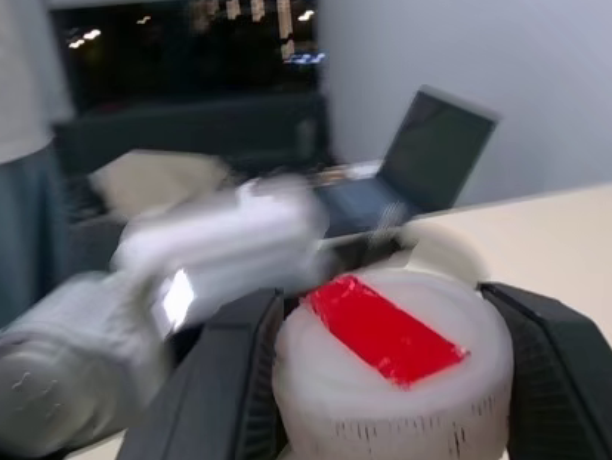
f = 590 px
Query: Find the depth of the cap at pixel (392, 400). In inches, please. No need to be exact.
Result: The cap at pixel (392, 400) sits about 3 in away.
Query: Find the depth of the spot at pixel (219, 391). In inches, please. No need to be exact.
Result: The spot at pixel (219, 391) sits about 3 in away.
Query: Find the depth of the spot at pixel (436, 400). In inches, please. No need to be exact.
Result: The spot at pixel (436, 400) sits about 3 in away.
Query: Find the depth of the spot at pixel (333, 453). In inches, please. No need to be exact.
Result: The spot at pixel (333, 453) sits about 3 in away.
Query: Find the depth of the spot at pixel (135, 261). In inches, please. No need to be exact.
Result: The spot at pixel (135, 261) sits about 5 in away.
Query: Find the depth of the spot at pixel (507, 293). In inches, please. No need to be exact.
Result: The spot at pixel (507, 293) sits about 4 in away.
